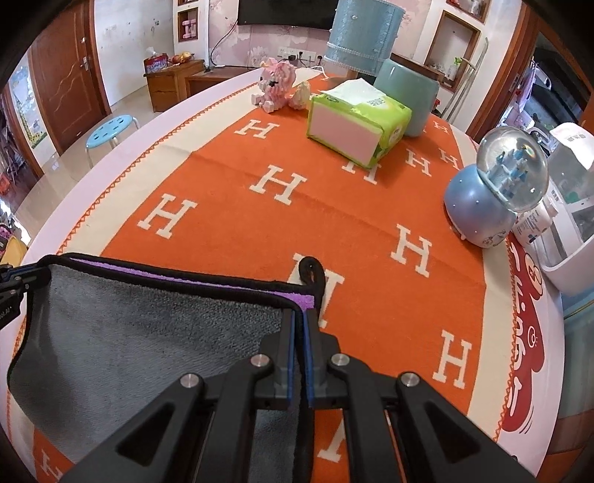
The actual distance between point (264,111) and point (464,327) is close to 39 centimetres.
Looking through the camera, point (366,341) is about 16 centimetres away.
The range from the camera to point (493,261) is 22 centimetres.
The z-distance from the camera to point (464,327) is 17 centimetres.
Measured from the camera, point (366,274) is 18 centimetres away.
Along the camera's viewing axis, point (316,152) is 26 centimetres out.
